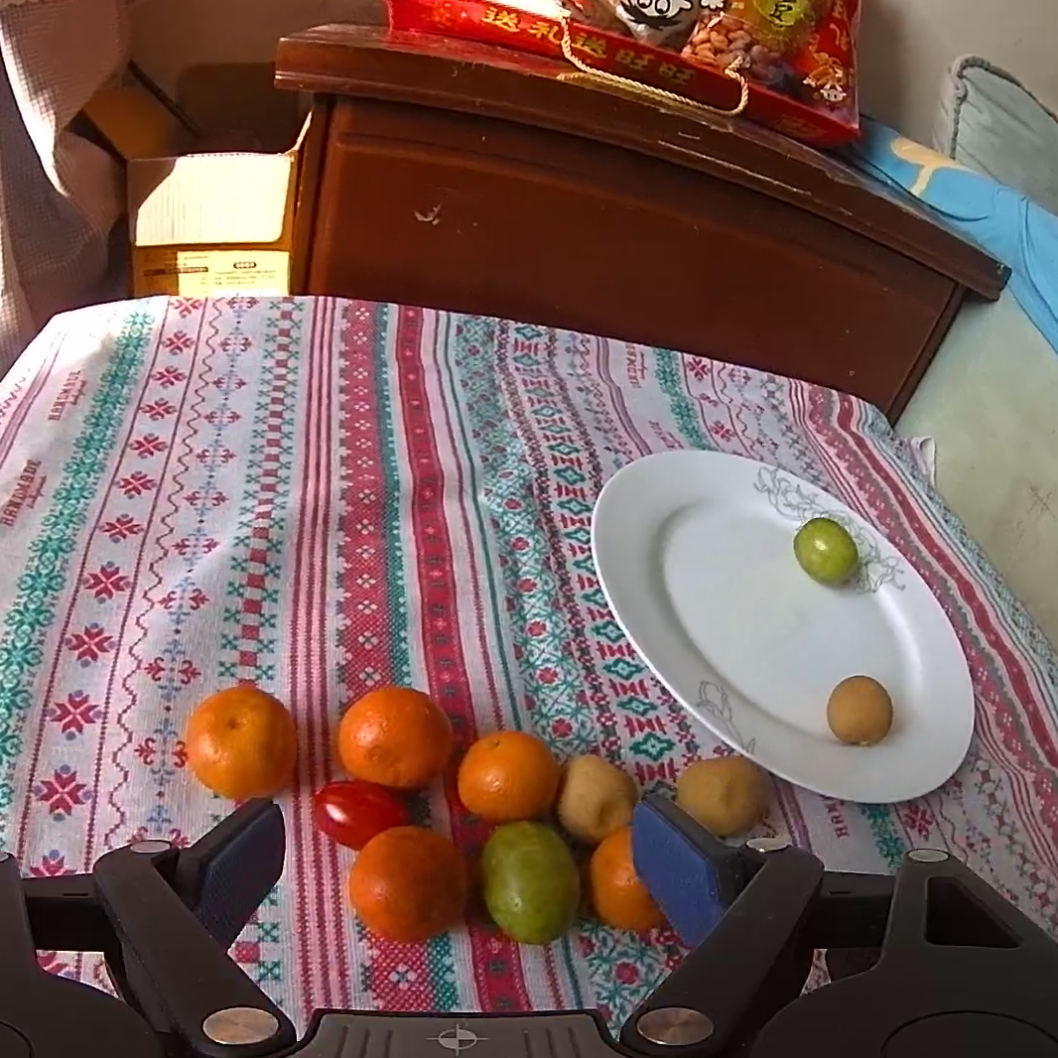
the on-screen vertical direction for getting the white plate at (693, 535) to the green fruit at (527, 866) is down
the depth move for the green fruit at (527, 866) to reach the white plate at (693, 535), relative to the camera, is farther
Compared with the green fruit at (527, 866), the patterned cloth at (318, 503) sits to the left in the photo.
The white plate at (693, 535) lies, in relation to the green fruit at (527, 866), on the right side of it in the image.
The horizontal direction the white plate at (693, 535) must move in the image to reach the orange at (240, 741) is left.
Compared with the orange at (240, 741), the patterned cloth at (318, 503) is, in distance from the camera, farther.
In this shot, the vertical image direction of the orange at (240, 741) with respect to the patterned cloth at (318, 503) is down.
